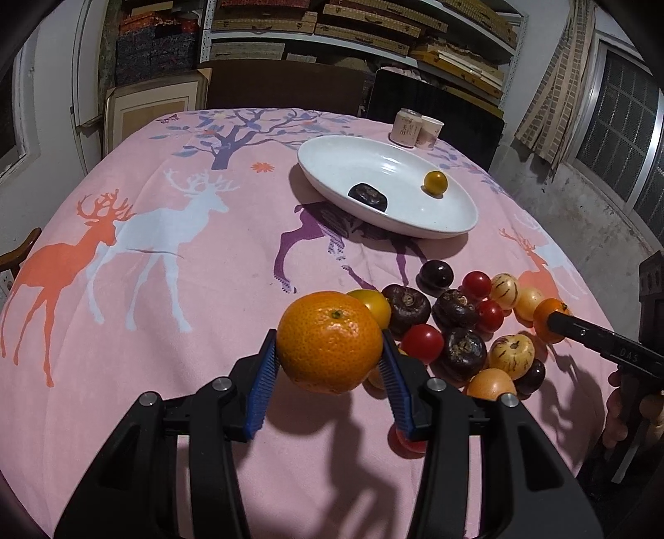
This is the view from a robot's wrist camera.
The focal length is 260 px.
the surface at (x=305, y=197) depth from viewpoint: 287 millimetres
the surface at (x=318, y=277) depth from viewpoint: 210 millimetres
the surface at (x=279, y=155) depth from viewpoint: 356 millimetres
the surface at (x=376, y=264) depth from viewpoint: 234 millimetres
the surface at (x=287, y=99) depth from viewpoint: 1118 millimetres
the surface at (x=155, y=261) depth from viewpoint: 178 millimetres
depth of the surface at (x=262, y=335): 164 millimetres
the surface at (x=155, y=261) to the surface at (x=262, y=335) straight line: 114 millimetres
